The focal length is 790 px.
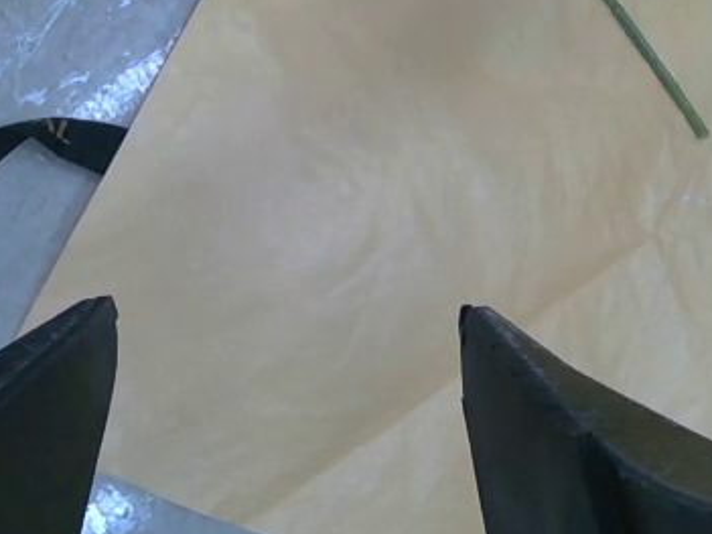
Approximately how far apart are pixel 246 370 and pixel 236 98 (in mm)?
115

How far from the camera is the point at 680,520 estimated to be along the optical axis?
0.064 meters

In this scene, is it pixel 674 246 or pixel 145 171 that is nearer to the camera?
pixel 145 171

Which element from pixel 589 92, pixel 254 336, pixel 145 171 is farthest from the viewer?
pixel 589 92

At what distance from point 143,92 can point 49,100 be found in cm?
3.7

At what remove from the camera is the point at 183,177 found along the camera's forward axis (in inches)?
12.67

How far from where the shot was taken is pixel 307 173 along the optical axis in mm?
344

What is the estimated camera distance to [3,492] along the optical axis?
0.318 feet

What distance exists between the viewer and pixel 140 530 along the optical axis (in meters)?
0.325

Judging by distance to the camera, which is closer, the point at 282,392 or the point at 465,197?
the point at 282,392

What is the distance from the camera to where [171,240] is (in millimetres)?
321

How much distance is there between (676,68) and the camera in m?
0.422

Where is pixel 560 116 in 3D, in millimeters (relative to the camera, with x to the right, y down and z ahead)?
(103, -75, 394)

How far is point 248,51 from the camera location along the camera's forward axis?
332 millimetres

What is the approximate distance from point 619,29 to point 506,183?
0.110 metres

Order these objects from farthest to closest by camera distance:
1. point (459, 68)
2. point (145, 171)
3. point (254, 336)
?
point (459, 68), point (254, 336), point (145, 171)

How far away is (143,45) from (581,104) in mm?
218

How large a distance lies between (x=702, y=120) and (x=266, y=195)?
0.247m

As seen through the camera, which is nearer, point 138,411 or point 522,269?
point 138,411

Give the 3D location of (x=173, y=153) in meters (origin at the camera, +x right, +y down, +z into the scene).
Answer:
(-0.075, -0.047, 0.320)

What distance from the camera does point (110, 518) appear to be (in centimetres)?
32.0

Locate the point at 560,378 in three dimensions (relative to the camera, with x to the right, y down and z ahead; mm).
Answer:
(27, 15, 108)

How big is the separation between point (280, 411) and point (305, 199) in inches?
3.57
